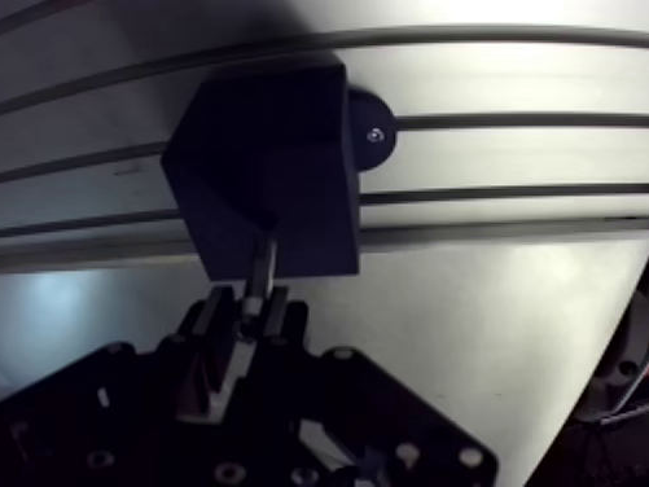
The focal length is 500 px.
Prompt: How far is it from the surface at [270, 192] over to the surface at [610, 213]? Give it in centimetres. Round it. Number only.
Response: 22

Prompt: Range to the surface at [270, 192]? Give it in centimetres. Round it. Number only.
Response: 20

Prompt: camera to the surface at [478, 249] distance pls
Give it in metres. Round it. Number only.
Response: 0.30

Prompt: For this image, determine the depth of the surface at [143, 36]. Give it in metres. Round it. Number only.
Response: 0.22

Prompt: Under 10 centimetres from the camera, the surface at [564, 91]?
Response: no

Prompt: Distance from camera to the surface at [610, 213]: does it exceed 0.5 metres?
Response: no

